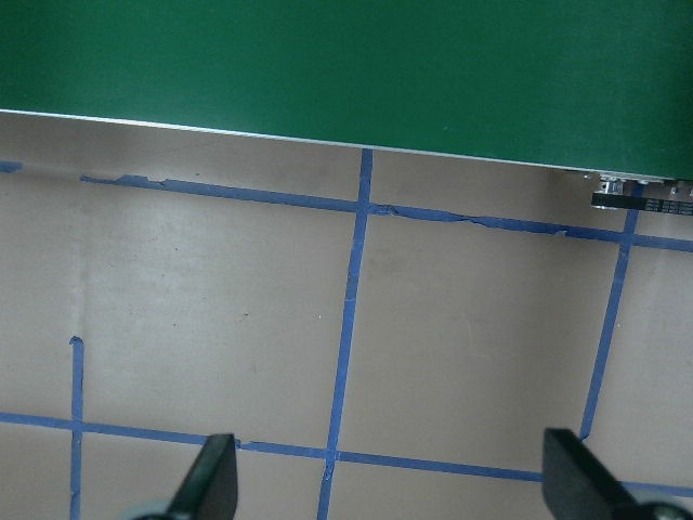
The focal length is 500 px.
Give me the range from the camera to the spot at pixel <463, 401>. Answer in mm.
Close to 469 millimetres.
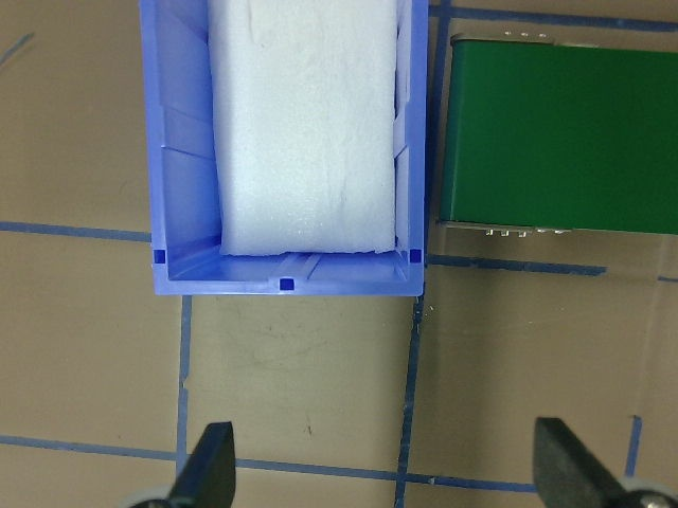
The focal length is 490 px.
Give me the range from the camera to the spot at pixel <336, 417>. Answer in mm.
Close to 517 millimetres.
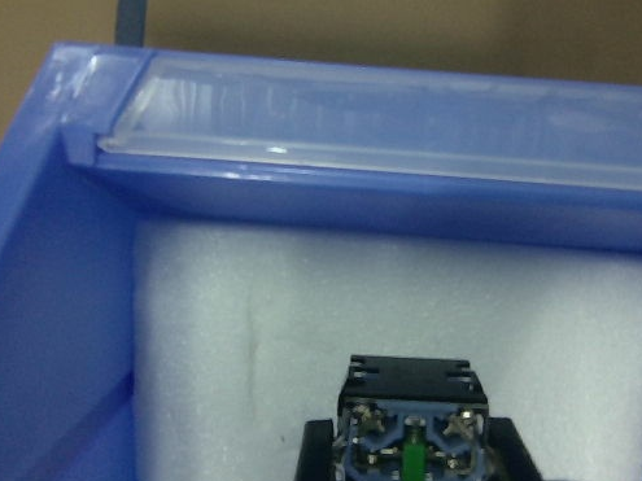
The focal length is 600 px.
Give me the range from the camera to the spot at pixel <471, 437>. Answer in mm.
Close to 133 millimetres.
